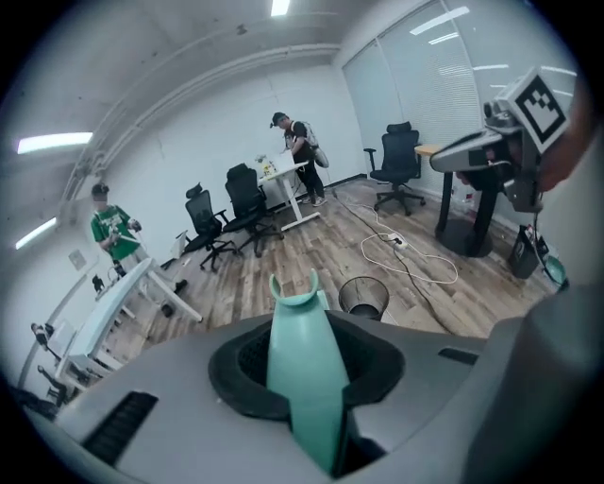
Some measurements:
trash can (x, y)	(363, 297)
